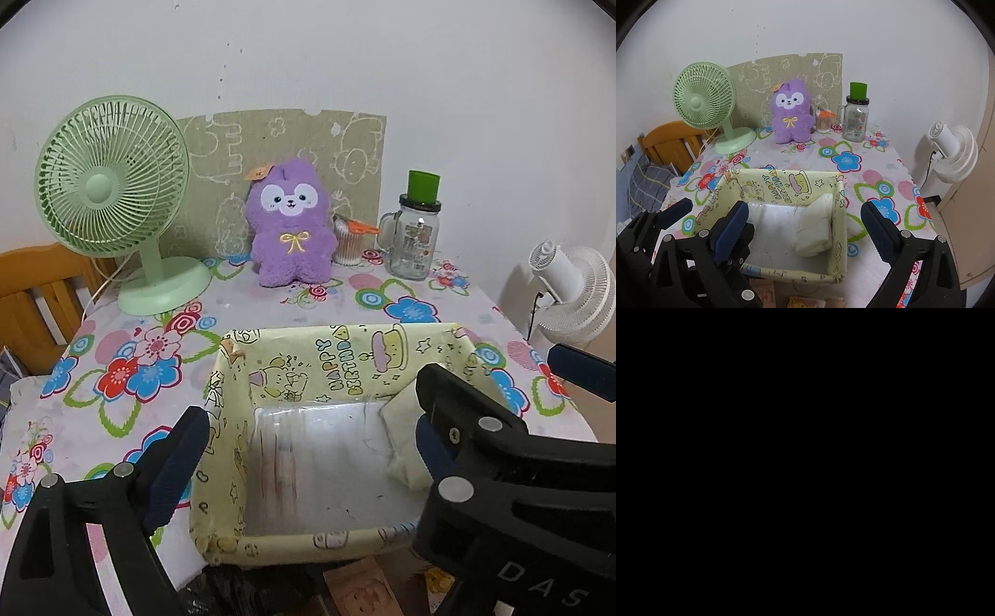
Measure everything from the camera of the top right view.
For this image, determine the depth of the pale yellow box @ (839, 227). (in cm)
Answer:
15.3
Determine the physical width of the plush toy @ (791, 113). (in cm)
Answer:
12.5
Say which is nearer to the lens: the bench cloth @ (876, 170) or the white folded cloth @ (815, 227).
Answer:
white folded cloth
